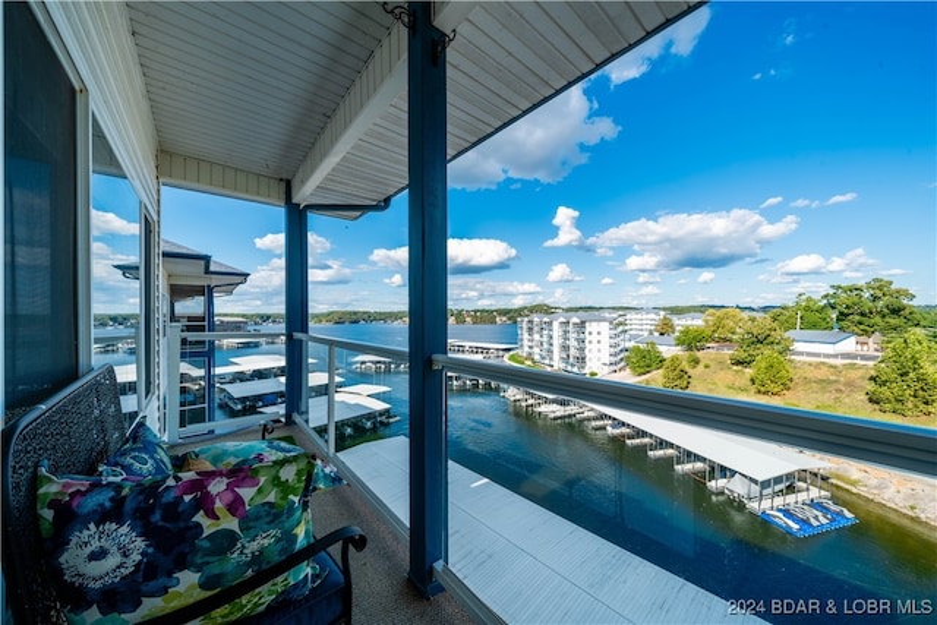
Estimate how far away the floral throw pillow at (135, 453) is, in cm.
129.0
